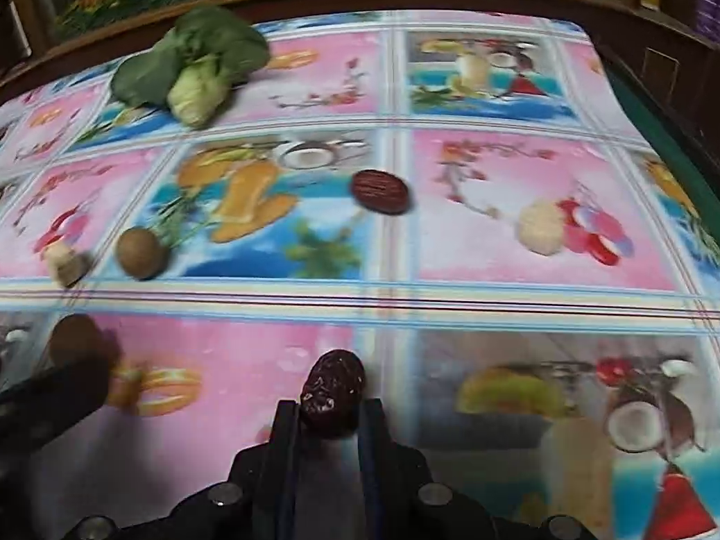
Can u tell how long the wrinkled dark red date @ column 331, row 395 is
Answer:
~1.0 inches.
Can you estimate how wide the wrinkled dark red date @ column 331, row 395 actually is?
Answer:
~0.7 inches.
